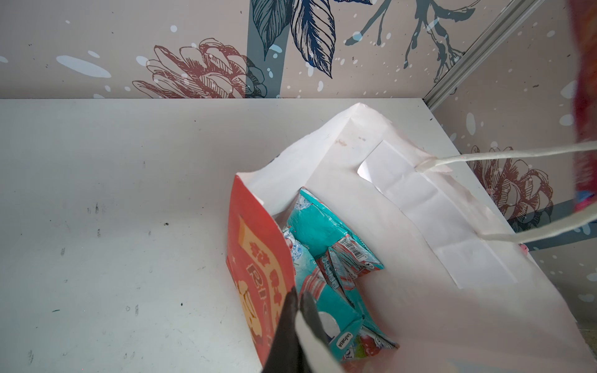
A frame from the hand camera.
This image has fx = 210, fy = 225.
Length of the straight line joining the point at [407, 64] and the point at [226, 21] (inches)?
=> about 19.6 in
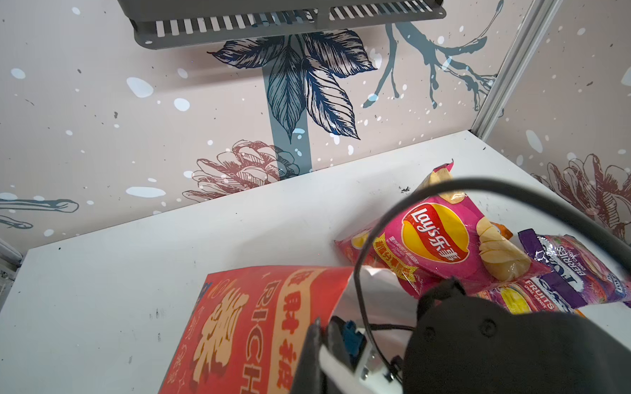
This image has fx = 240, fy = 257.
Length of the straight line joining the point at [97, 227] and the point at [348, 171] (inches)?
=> about 22.4 in
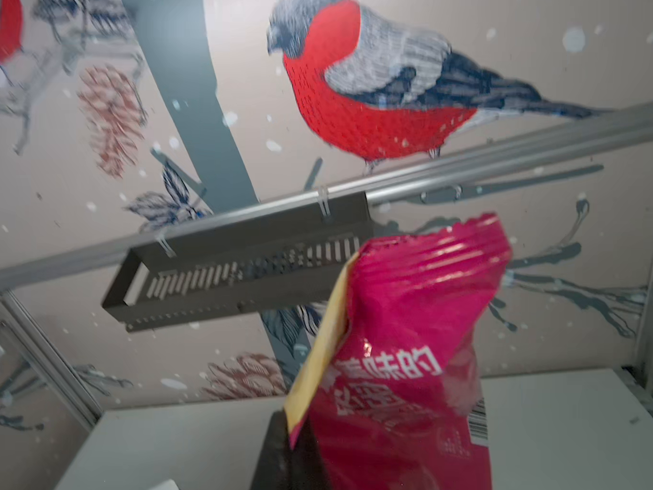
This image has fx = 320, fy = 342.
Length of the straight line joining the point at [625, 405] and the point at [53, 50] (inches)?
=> about 40.3 in
